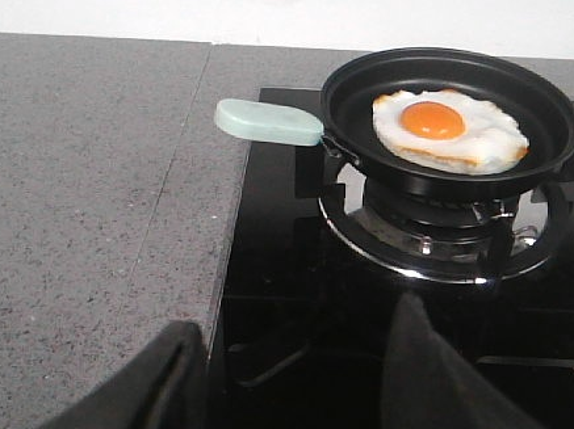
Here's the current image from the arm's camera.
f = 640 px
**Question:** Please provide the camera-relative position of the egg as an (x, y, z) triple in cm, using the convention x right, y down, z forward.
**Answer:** 9.2, -5.7, 41.4

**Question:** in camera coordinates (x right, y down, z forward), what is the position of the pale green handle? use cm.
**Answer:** -3.3, -5.4, 33.5

